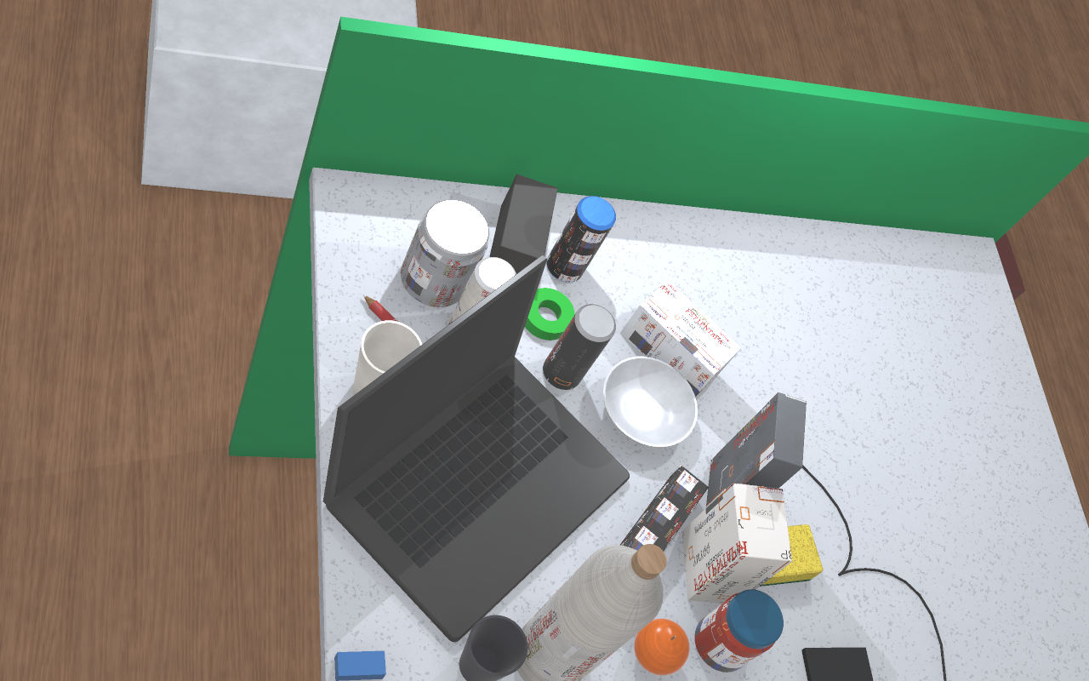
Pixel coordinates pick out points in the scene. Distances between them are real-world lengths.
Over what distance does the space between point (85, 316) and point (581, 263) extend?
4.035 ft

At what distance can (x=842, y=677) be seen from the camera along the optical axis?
5.183 ft

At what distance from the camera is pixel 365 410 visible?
4.495 feet

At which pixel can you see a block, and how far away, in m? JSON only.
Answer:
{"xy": [360, 666], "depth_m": 1.392}

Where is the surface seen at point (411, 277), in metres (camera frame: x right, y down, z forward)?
(-0.168, -0.079, 1.640)

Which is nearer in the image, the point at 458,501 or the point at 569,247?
the point at 458,501

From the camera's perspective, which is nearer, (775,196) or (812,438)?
(812,438)

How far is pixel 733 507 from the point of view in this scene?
1.488 metres

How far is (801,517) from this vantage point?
5.537 ft

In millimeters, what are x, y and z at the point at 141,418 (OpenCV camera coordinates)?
(-757, 146, 2445)

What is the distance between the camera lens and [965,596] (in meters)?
1.706

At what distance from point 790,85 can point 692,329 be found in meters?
0.344

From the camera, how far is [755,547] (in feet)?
4.803

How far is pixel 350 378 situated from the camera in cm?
158.2

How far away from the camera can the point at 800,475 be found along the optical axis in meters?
1.720

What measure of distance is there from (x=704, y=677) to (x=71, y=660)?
47.11 inches

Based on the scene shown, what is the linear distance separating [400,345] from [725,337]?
0.437 meters

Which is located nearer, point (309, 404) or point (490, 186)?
point (490, 186)
